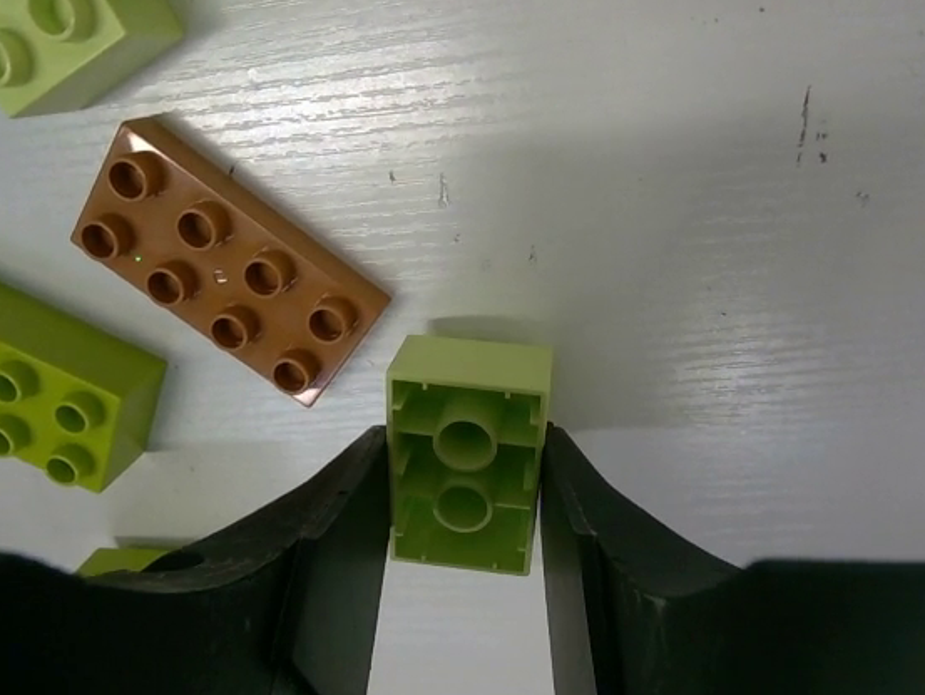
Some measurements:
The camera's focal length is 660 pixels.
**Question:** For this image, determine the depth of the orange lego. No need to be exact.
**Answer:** 5 in.

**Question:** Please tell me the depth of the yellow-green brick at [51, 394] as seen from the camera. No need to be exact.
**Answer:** 6 in.

